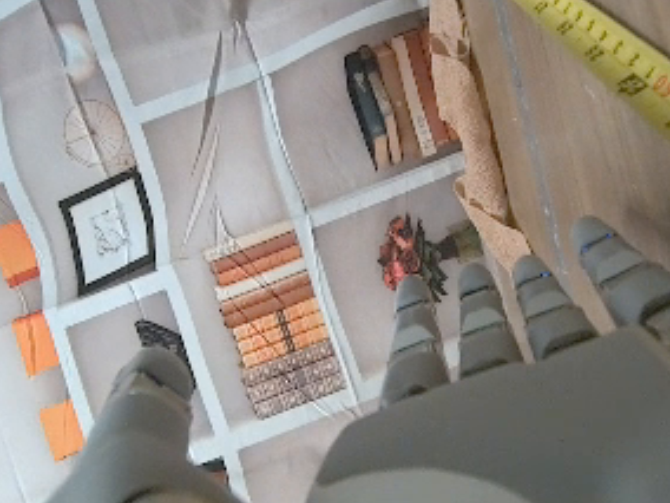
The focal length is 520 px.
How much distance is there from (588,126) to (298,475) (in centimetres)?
50.6

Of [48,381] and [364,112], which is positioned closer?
[364,112]

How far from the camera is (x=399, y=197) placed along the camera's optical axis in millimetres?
581

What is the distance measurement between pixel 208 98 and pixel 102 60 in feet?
0.384

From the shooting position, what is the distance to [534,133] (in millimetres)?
290

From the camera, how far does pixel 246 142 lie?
1.985 ft

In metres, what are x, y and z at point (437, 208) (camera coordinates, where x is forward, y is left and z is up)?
(0.575, -0.117, 0.044)

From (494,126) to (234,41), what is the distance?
13.54 inches

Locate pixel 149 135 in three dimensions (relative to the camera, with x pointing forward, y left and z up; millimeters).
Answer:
(624, 204, 122)

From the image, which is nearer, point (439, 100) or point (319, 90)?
point (439, 100)

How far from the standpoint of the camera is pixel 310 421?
60.3 centimetres

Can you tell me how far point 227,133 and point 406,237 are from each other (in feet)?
0.753

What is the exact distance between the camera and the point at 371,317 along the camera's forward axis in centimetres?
59.1

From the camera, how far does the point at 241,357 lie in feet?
2.007

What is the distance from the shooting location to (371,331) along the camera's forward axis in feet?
1.939

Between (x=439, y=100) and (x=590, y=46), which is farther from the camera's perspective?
(x=439, y=100)

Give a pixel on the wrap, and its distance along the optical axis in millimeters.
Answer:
(477, 105), 402 millimeters

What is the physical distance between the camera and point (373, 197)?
58.5cm
